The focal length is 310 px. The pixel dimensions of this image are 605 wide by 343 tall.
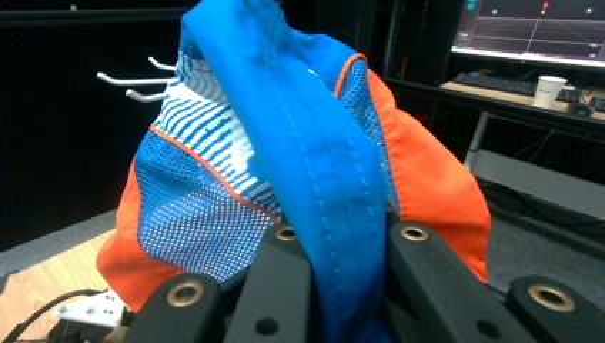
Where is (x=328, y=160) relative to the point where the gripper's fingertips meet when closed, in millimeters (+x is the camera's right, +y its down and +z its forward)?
(-2, -9, -39)

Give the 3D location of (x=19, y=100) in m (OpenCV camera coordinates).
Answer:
(-0.788, -0.196, 0.859)

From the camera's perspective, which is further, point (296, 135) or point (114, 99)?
point (114, 99)

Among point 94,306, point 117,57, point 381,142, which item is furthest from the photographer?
point 117,57

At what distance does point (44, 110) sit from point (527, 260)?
6.575 feet

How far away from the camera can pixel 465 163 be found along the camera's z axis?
63.81 inches

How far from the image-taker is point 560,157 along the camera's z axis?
5.182 feet

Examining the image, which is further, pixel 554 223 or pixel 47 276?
pixel 554 223

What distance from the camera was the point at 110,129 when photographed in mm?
1068

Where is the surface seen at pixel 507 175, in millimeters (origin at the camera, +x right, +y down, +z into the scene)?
(1032, 20, 1549)

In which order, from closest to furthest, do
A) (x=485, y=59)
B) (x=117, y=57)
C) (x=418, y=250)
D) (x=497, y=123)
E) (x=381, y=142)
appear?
(x=418, y=250)
(x=381, y=142)
(x=117, y=57)
(x=485, y=59)
(x=497, y=123)

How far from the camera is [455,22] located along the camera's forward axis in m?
1.418

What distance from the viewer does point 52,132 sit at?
0.945 metres

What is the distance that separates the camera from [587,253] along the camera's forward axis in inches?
59.73

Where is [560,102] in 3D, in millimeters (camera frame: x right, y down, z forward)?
(960, -256, 1145)

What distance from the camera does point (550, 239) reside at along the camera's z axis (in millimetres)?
1595

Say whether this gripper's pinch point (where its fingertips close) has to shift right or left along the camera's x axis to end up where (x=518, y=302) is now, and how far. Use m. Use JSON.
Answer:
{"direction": "right", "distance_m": 0.031}

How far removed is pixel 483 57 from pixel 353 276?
1.712m

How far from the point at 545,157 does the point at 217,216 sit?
6.573 ft

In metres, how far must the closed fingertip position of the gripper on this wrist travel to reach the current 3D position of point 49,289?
0.657

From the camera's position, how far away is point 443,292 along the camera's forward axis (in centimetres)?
5.6

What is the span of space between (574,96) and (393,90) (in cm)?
69.6

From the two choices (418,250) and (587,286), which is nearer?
(418,250)

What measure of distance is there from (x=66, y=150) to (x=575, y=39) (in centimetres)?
194.0

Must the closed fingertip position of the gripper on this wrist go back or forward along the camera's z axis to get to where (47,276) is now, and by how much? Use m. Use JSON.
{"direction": "forward", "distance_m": 0.454}

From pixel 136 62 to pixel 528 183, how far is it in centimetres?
178.4

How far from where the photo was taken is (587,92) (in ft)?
4.025
